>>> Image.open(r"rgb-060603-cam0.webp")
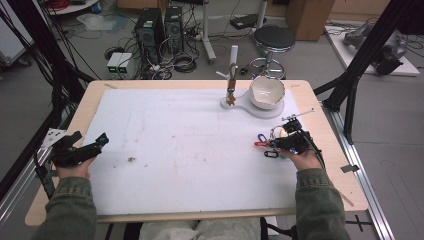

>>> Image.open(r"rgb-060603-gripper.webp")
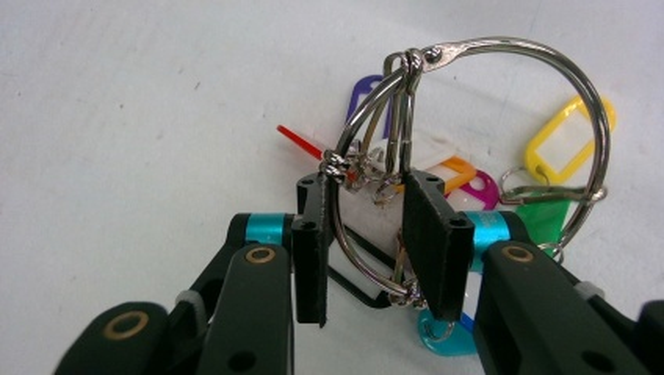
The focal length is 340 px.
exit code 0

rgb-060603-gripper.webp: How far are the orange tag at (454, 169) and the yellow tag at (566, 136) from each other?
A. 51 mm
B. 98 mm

A.

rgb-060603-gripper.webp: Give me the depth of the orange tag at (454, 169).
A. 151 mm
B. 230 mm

A.

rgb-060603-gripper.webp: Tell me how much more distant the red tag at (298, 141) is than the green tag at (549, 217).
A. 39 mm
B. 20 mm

A.

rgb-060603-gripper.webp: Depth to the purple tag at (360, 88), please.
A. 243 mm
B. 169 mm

B.

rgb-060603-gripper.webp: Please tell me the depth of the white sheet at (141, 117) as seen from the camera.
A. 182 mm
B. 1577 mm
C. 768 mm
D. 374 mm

A.

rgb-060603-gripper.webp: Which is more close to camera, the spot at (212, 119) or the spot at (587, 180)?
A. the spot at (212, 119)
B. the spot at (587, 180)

B.

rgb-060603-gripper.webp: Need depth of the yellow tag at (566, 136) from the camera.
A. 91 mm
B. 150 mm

B.

